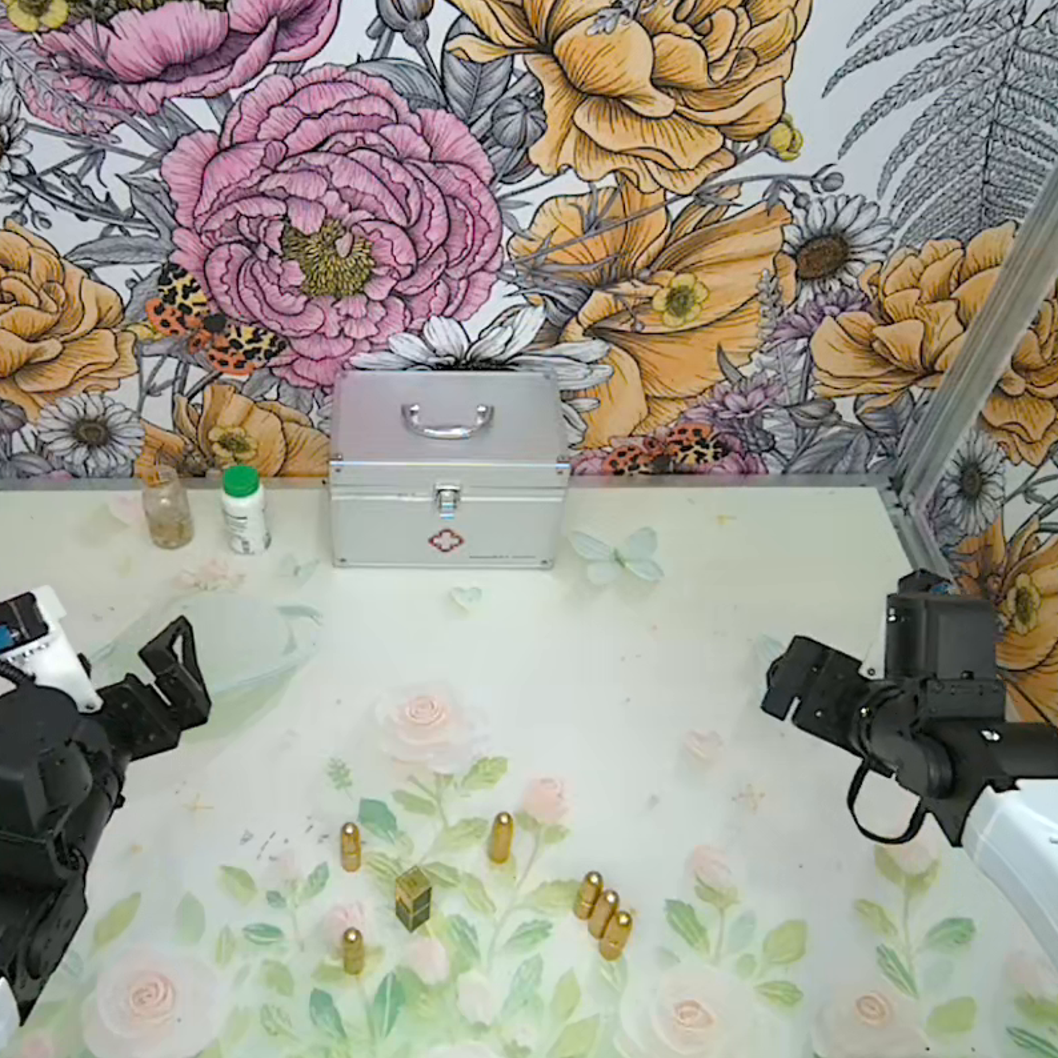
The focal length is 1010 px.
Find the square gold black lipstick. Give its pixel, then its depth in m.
(411, 892), 0.840 m
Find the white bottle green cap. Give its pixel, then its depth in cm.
(243, 501), 111.8 cm
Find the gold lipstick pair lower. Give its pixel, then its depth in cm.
(610, 929), 84.7 cm
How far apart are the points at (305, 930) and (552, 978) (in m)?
0.217
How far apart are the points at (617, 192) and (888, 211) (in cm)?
27.7
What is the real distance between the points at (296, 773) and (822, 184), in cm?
77.4
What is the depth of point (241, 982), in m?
0.864
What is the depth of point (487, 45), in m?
0.886
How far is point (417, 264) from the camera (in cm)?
105.3
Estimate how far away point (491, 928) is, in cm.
89.2
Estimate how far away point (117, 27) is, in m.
0.874
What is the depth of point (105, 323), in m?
1.096
